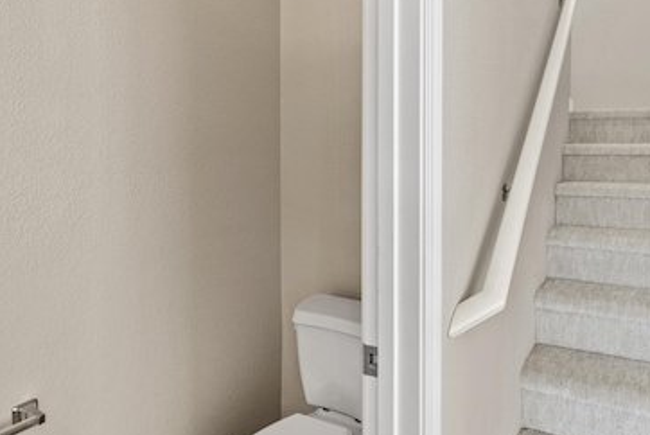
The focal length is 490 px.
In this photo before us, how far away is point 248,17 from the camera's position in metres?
1.91

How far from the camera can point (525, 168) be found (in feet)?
3.81

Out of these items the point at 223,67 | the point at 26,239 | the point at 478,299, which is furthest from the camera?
the point at 223,67

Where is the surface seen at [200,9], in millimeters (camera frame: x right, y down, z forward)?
(-424, -732, 1745)

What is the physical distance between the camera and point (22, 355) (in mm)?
1410

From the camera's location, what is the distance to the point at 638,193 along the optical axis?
5.42 ft

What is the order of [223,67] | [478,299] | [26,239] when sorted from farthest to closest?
[223,67] > [26,239] > [478,299]

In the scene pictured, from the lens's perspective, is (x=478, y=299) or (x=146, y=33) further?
(x=146, y=33)

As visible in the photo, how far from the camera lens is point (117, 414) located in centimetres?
163

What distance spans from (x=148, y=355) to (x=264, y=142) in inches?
33.9

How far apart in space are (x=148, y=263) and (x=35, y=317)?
13.1 inches

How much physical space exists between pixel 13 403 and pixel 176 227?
24.1 inches

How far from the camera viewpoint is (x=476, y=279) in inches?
42.5

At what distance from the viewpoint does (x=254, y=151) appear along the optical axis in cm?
200

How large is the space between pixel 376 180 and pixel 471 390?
0.51 meters

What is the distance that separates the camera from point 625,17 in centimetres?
291

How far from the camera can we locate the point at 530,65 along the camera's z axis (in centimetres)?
145

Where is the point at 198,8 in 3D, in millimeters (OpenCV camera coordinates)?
(-429, -735, 1738)

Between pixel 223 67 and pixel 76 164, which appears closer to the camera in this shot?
pixel 76 164

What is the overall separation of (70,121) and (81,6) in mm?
323

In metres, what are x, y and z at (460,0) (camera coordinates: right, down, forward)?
(0.27, -0.43, 0.90)

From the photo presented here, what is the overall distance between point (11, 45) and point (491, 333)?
53.4 inches
